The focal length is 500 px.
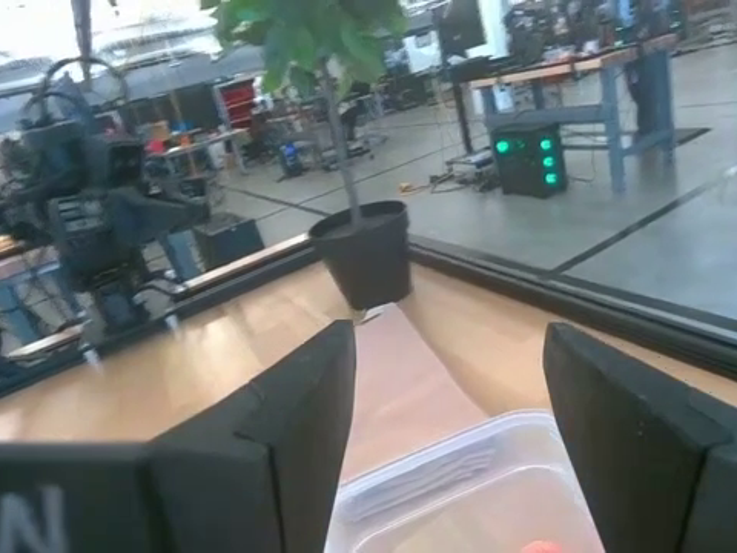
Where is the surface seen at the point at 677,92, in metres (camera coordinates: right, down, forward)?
(1.909, -1.132, 2.927)

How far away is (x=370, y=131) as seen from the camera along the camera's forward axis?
161.69 inches

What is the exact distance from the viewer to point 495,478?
0.940 ft

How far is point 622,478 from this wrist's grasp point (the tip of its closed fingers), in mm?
42

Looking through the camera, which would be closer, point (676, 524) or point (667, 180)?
point (676, 524)

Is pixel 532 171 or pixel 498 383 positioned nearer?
pixel 498 383

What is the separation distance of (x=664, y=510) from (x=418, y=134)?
13.339 ft

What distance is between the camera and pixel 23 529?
1.48 inches

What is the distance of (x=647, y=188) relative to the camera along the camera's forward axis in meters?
2.95

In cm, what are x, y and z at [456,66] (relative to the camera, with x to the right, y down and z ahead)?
(62.2, -146.4, 344.6)

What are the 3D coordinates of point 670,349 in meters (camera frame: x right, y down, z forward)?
(0.224, 0.054, 0.352)

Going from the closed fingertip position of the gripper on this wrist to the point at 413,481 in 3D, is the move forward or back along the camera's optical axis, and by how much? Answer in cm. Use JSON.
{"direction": "forward", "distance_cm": 19.5}

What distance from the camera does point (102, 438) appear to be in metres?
0.49

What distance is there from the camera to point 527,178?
3.41 meters

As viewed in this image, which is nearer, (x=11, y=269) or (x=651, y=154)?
(x=11, y=269)

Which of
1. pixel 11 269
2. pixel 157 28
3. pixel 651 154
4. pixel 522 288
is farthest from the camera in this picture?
pixel 157 28

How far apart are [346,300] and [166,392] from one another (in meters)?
0.22

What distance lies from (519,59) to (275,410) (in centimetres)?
359.7

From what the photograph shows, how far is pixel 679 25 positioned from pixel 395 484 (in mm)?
3492

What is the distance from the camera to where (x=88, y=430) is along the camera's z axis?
51.3 centimetres

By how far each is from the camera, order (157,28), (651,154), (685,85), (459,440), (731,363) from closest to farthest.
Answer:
1. (459,440)
2. (731,363)
3. (685,85)
4. (651,154)
5. (157,28)

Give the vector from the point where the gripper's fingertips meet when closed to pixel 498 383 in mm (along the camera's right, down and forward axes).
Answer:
(84, 65, 277)

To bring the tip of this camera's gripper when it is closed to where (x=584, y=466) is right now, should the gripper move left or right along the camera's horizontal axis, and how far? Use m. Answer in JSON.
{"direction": "right", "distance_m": 0.020}

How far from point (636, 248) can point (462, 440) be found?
8.415ft

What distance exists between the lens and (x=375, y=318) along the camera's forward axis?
1.720ft

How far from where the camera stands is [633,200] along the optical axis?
2.85 meters

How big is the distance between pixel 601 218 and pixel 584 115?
31.43 inches
